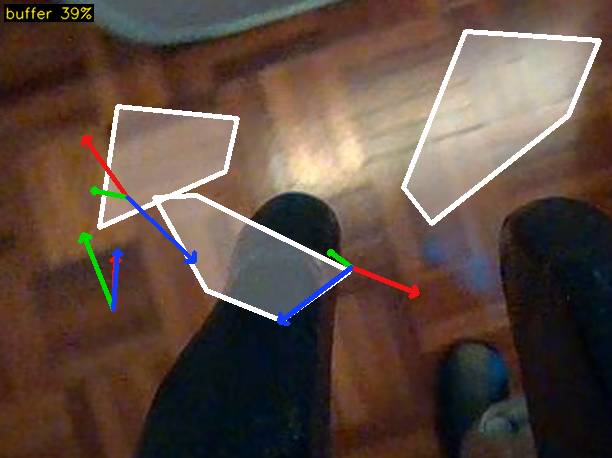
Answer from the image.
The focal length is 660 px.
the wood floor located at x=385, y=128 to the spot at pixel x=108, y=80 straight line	0.287 m
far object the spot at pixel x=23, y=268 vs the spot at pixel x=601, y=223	The spot at pixel x=23, y=268
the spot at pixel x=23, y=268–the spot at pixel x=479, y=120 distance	0.488 m
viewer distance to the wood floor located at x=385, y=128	0.639 m
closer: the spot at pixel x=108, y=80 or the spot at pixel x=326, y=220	The spot at pixel x=326, y=220
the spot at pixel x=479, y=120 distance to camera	0.624 m
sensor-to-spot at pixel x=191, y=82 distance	0.665 m
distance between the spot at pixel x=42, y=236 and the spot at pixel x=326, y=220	0.652 m
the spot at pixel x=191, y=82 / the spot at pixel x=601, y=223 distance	0.616 m
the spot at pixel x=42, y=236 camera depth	0.700 m
